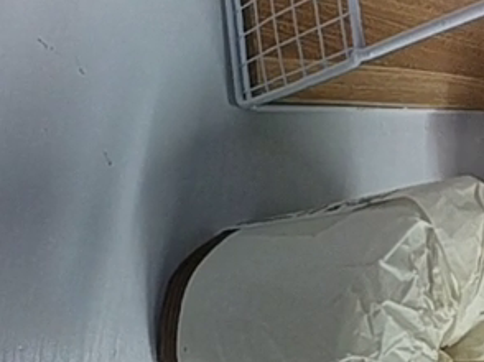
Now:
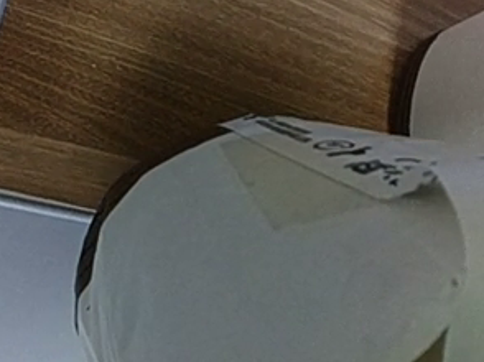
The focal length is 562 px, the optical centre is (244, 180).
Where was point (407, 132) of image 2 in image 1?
hidden
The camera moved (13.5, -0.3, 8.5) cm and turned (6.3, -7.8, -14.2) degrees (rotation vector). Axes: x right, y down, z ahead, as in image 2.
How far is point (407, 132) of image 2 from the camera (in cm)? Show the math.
Match in image 1: hidden, so can't triangulate
Depth by eye ~ 21.6 cm
